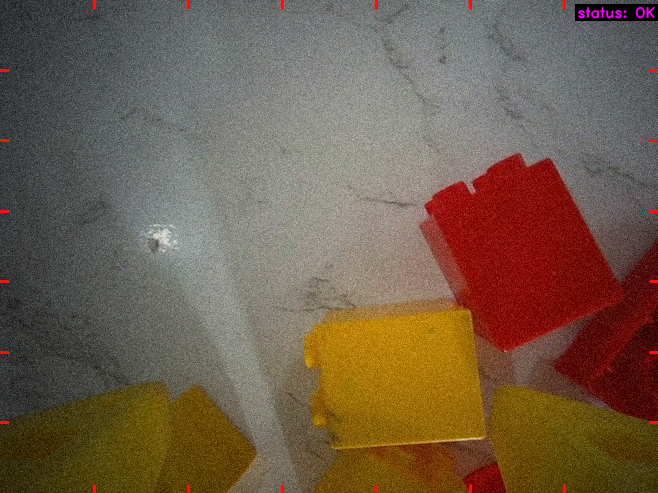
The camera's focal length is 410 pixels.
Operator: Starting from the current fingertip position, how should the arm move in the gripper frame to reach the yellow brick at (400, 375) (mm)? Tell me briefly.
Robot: 17 millimeters right, 2 millimeters up and 8 millimeters forward, gripper frame.
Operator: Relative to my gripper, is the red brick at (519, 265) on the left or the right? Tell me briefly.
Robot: Right.
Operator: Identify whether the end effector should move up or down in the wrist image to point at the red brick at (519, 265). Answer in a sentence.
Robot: Camera frame says up.
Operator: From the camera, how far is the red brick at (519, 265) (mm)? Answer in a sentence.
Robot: I'd estimate 98 millimeters.
